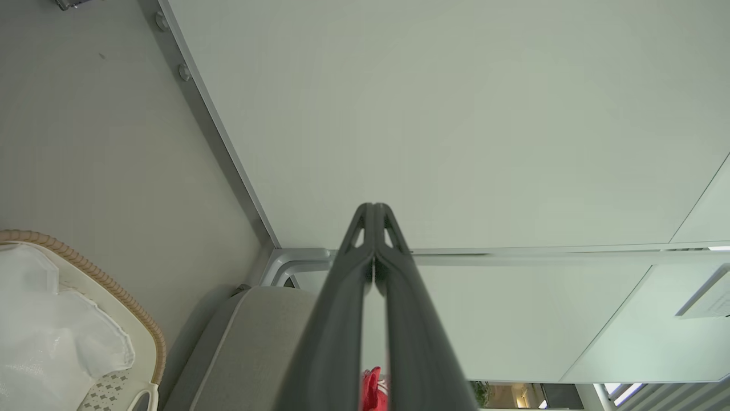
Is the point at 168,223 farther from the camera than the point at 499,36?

Yes.

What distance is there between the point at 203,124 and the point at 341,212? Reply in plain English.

Straight-line distance, the point at 203,124 to the point at 341,212: 41.0 cm.

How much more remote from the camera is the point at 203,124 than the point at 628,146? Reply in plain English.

Subtracting the depth of the point at 628,146 from that of the point at 203,124 gives 13.4 cm.

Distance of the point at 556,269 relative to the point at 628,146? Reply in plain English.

The distance separating the point at 628,146 and the point at 556,269 is roughly 39.0 cm.

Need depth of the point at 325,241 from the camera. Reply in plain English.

The point at 325,241 lies at roughly 84.7 cm from the camera.

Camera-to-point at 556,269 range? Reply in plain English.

The range from the camera to the point at 556,269 is 78.1 cm.

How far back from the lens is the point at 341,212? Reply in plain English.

The depth of the point at 341,212 is 76.4 cm.

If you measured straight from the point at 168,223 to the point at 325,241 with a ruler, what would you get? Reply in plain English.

As the crow flies, the point at 168,223 to the point at 325,241 is 40.9 cm.

